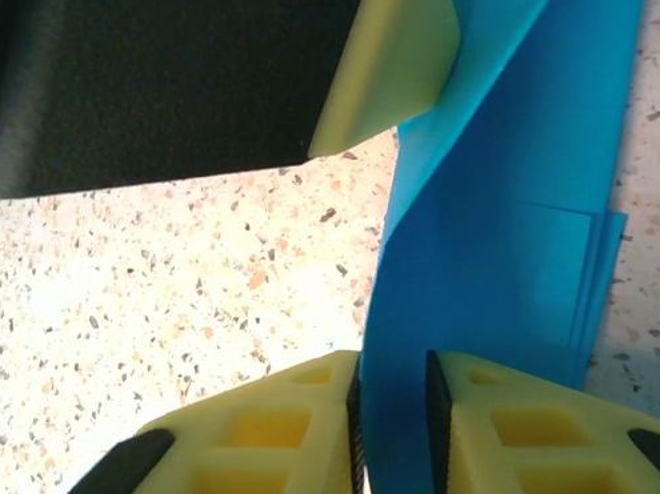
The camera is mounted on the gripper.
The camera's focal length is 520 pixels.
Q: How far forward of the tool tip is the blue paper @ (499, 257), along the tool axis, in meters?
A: 0.014 m.
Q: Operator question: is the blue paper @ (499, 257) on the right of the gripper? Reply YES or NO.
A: YES.
